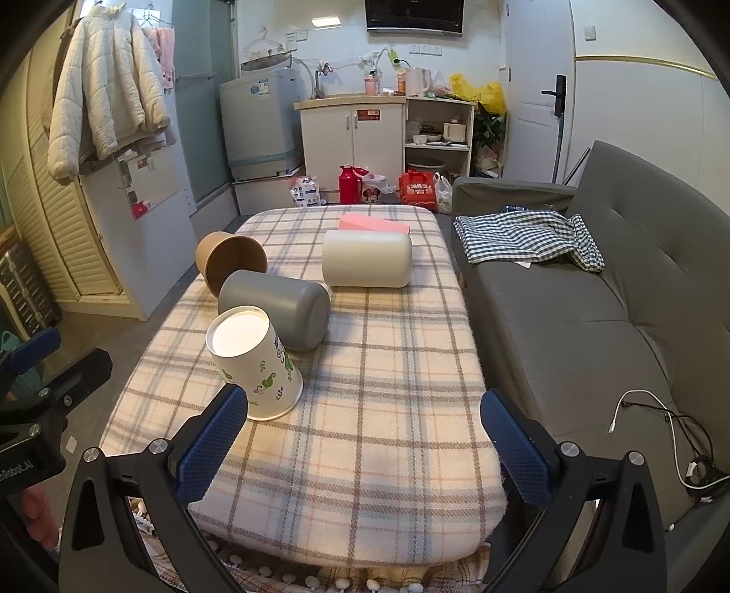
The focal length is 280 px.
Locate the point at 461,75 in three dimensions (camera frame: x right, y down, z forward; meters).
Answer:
(0.729, -1.759, 1.506)

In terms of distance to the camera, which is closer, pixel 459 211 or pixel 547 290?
pixel 547 290

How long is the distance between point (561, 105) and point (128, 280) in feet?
7.423

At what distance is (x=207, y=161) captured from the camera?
1503 mm

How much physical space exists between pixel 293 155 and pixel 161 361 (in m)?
1.920

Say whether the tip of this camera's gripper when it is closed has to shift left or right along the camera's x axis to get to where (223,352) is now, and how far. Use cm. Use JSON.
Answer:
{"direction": "left", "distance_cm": 10.2}

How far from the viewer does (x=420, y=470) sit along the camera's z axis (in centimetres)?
18.5

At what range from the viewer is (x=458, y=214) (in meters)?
1.041

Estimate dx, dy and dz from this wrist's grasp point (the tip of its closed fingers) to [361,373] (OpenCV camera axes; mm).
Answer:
(-4, 26, 129)

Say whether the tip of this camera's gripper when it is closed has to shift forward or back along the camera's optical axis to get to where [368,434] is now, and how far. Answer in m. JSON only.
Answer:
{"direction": "forward", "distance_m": 0.083}

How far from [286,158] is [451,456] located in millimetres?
1986

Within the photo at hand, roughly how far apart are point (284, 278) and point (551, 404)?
0.492 metres

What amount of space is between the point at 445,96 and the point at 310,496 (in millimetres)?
2178

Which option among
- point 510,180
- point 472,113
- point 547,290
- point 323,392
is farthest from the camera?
point 472,113

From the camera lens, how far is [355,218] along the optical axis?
37.8 centimetres

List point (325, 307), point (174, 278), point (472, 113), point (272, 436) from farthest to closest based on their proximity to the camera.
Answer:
point (472, 113)
point (174, 278)
point (325, 307)
point (272, 436)

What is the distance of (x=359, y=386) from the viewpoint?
248mm

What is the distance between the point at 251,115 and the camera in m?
1.461

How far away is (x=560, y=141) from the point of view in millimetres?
864

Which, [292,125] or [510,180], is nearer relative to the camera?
[510,180]

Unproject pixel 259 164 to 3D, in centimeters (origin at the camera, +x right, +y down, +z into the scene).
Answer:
(-74.8, -100.7, 171.8)

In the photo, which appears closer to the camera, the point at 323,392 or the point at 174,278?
the point at 323,392

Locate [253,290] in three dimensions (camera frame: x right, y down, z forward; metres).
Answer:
(-0.105, -0.015, 0.251)

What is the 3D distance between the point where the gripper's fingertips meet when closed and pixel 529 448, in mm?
80

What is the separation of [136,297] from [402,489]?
139.9cm

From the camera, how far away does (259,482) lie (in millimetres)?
177

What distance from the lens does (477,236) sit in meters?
0.843
